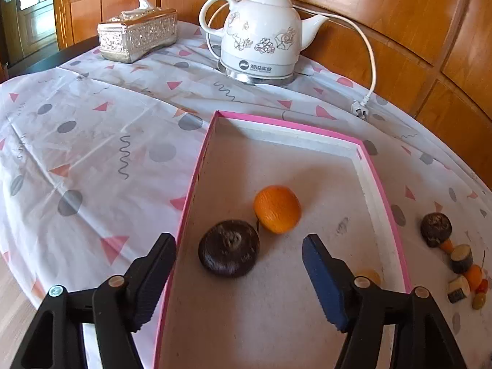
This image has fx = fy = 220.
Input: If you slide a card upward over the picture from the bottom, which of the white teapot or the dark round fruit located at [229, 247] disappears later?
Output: the white teapot
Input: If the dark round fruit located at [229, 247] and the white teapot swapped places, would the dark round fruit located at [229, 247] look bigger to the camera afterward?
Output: no
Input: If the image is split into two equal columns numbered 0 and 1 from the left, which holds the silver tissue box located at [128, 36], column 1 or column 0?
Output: column 0
